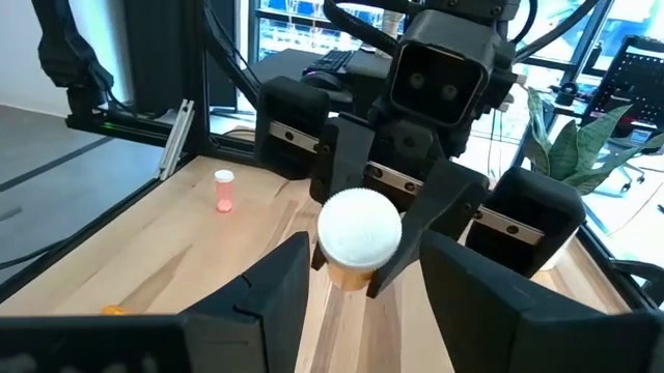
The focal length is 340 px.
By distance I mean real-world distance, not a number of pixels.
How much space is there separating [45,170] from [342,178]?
2.457 metres

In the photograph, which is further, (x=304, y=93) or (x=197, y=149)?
(x=197, y=149)

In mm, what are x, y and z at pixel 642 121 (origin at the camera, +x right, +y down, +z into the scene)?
(1754, -376, 1922)

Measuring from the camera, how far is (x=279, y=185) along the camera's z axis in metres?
0.607

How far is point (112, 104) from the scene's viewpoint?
689 millimetres

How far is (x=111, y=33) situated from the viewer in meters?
2.443

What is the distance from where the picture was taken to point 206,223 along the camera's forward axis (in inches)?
19.21

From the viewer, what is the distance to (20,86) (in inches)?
99.45

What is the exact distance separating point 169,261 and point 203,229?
0.072 m

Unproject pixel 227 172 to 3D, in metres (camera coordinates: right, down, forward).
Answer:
(-0.166, -0.021, 0.503)

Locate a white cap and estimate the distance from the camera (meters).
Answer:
(357, 233), 0.103 meters

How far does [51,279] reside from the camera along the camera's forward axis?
0.364 meters

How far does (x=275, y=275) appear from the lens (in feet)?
0.244

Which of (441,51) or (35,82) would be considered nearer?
(441,51)

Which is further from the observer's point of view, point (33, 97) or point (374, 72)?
point (33, 97)

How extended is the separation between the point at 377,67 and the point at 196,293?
0.764m

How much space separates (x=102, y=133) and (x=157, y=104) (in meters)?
2.397

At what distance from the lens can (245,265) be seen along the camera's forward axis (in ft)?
1.400
